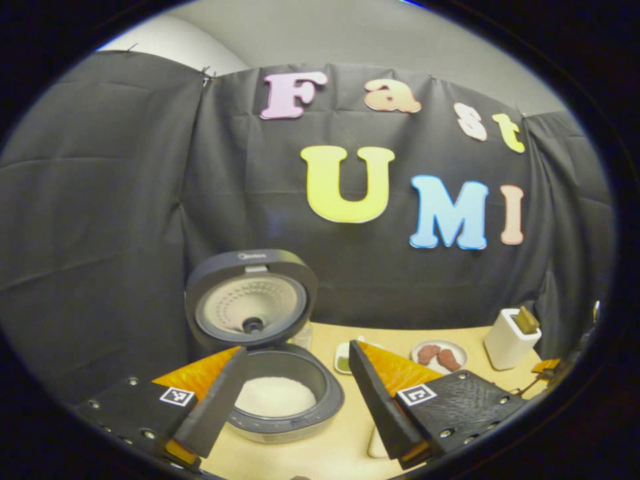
How far away from the viewer does the point at 205,268 sit?
26.5 centimetres.

distance camera the point at 227,245
82.2 centimetres.

What depth would a depth sensor at the camera report for the point at 120,277?
49.4 centimetres.

Give me the depth of the point at 147,304.
59.3 centimetres.

